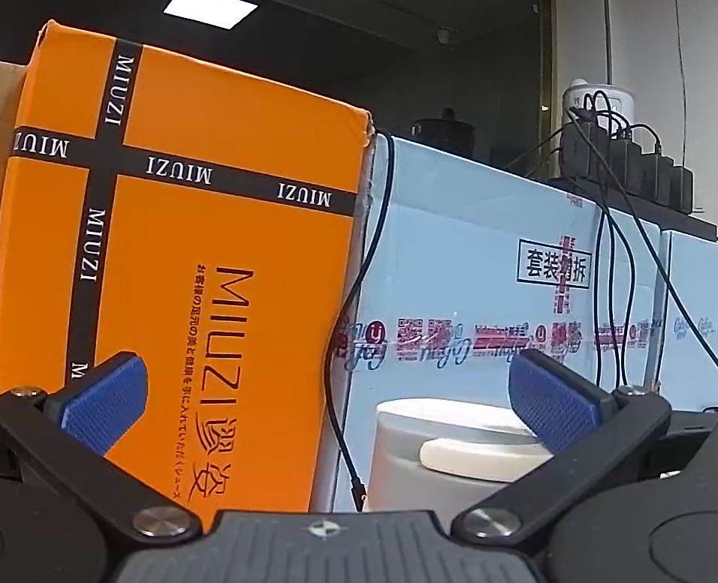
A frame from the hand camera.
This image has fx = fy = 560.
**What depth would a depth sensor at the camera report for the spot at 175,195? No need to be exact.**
Depth: 0.3 m.

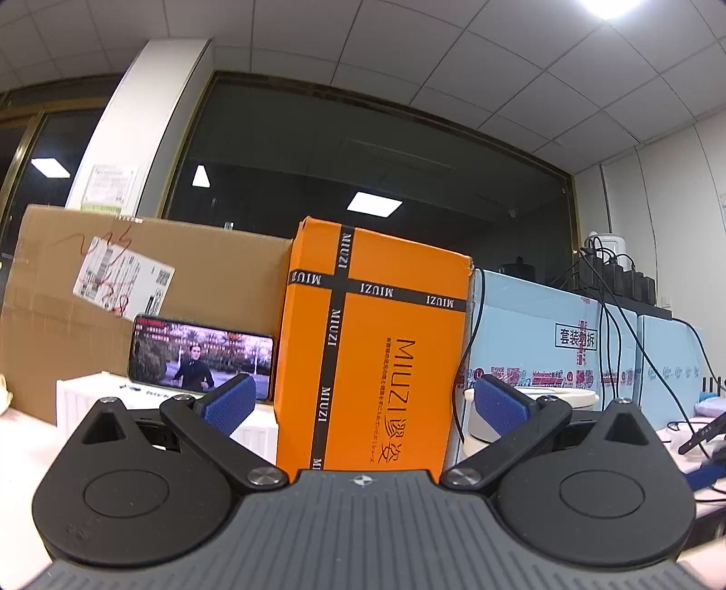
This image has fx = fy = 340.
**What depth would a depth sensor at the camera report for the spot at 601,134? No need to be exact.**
Depth: 2.1 m.

